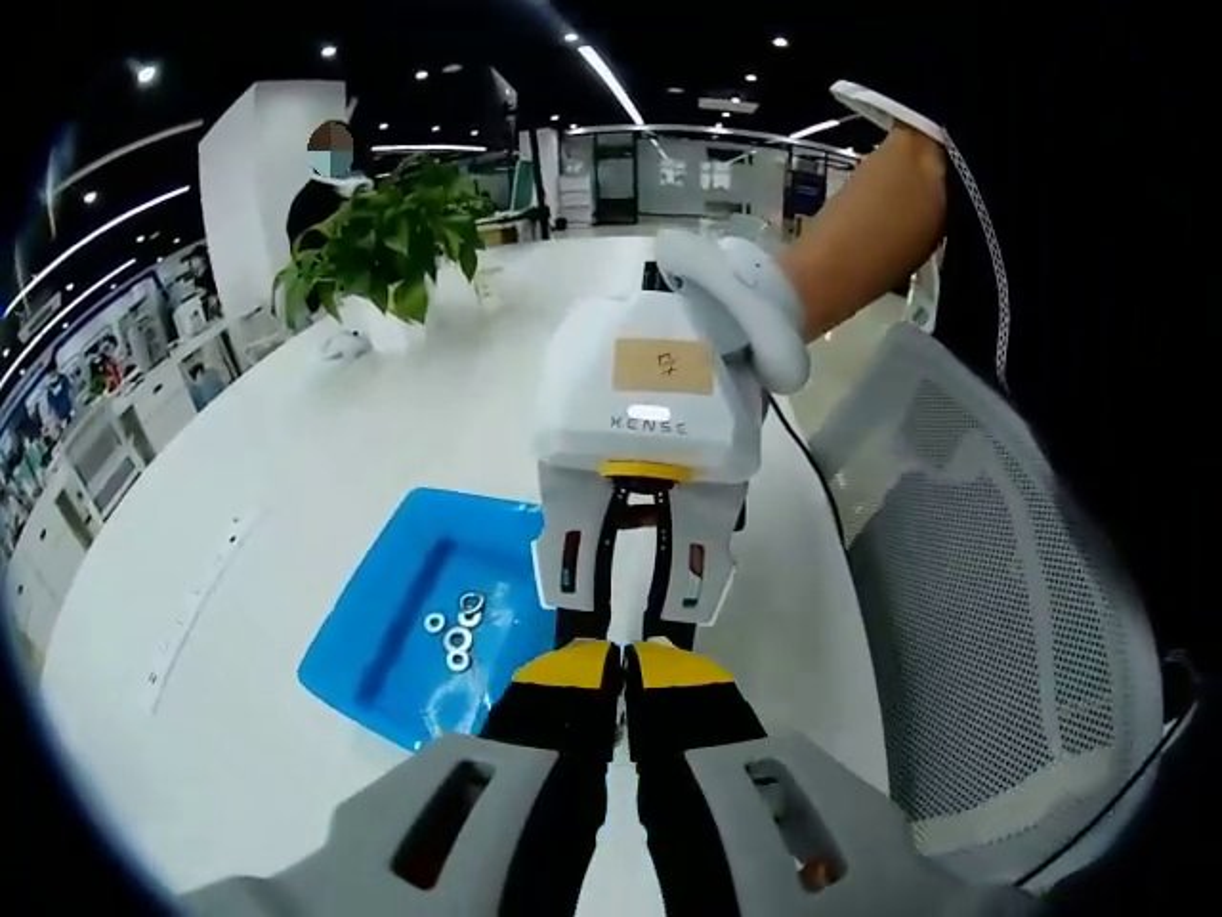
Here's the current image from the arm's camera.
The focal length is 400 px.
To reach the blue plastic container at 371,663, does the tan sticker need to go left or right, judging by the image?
left
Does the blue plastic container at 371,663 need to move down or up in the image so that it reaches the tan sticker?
up
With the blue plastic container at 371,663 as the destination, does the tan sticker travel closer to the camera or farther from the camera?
farther
